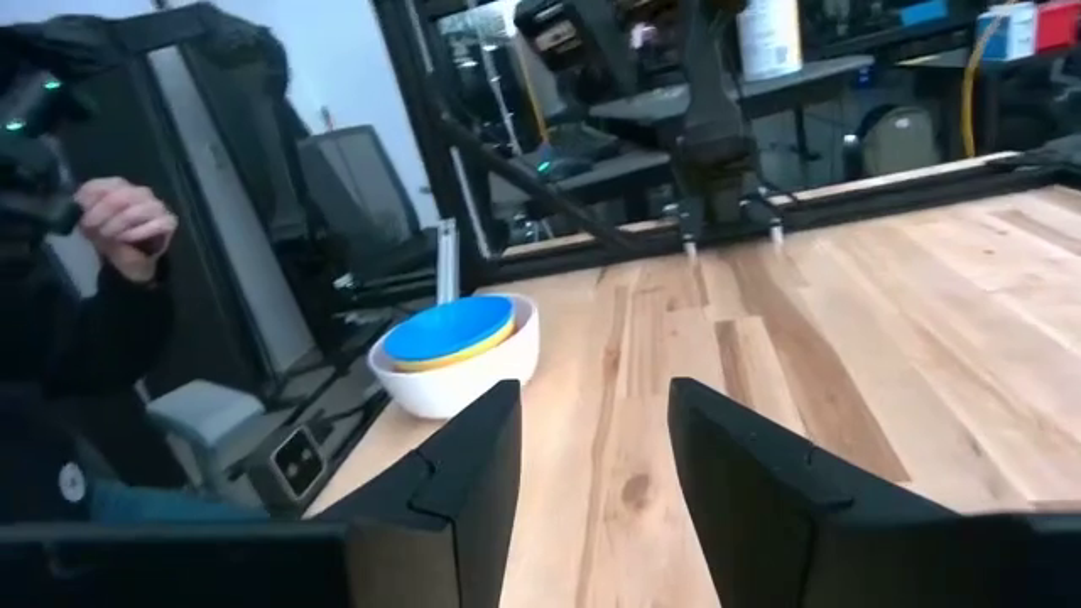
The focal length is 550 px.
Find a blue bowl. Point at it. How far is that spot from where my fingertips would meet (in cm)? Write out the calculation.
Where the fingertips would meet: at (603, 399), depth ≈ 10.9 cm
Blue bowl: at (460, 323), depth ≈ 55.2 cm
Ahead = object depth - fingertip depth = 55.2 - 10.9 = 44.3 cm
Right of the fingertips ≈ -10.1 cm
Down from the fingertips ≈ -0.1 cm
Distance = sqrt(ahead^2 + right^2 + down^2) = sqrt(44.3^2 + (-10.1)^2 + (-0.1)^2) = 45.4 cm
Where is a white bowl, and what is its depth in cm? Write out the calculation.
Position in the image: (433, 394)
Edge pixels: (383, 387), (540, 334)
Span in pixels = sqrt((540 - 383)^2 + (387 - 334)^2) = 166 px
Physical span ≈ 14.8 cm
Distance from the camera = focal length * physical span / span in pixels = 550 * 14.8 / 166 = 49.0 cm
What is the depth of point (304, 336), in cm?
289.3
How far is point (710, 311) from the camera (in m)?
0.556
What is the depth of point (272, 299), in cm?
277.2
